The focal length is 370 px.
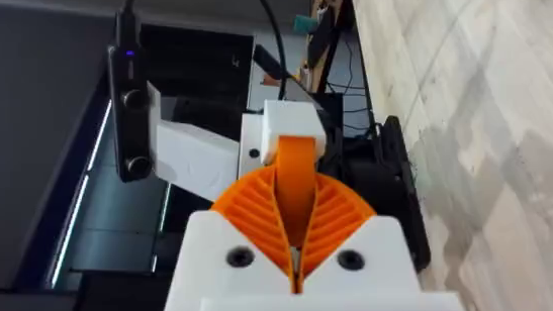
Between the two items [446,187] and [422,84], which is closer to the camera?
[446,187]

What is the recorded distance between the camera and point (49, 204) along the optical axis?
6.441 ft

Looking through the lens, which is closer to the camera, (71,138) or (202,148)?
(202,148)

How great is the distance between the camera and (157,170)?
317 mm

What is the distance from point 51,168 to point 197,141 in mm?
2073

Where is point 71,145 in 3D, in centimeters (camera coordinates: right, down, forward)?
(-113.5, -5.3, 206.8)

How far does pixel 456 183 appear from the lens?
316mm

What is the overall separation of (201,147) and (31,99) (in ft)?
7.589

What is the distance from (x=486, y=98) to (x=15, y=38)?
8.981ft

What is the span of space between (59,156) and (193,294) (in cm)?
224.8

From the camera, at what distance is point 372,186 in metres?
0.384

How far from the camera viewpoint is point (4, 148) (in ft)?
6.657

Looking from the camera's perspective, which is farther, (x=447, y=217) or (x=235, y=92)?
(x=235, y=92)

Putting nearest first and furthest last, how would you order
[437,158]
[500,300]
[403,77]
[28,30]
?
1. [500,300]
2. [437,158]
3. [403,77]
4. [28,30]

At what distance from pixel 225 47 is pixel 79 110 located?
36.61 inches

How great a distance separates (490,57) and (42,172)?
223.1cm

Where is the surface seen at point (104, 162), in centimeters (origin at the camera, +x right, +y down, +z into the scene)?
(-151.7, 5.8, 329.8)

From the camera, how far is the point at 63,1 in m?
2.249

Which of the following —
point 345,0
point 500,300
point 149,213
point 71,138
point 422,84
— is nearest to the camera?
point 500,300

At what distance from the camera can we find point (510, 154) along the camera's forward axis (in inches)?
10.02

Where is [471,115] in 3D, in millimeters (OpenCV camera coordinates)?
(161, -33, 301)

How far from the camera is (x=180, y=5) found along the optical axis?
217.5cm

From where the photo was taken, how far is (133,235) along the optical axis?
315.1cm
